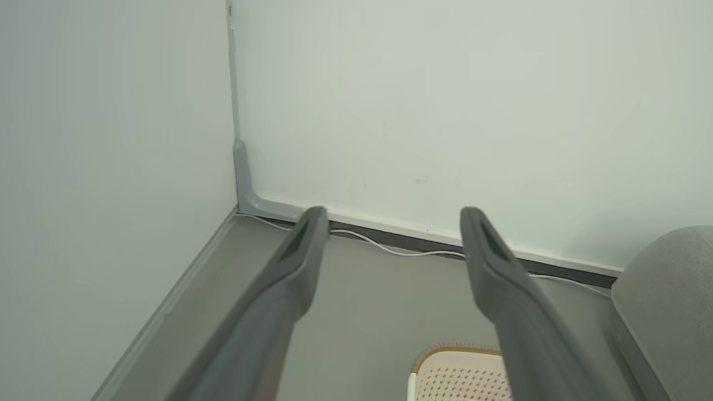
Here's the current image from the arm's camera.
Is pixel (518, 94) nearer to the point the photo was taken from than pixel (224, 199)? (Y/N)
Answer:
Y.
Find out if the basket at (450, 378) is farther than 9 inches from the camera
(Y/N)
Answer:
Y.
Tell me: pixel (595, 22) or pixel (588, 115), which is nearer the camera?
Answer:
Pixel (595, 22).
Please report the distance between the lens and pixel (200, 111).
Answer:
20.9 inches.
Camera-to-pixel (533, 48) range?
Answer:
20.8 inches.
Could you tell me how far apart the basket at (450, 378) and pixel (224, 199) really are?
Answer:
20.1 inches.
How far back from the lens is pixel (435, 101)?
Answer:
23.6 inches.
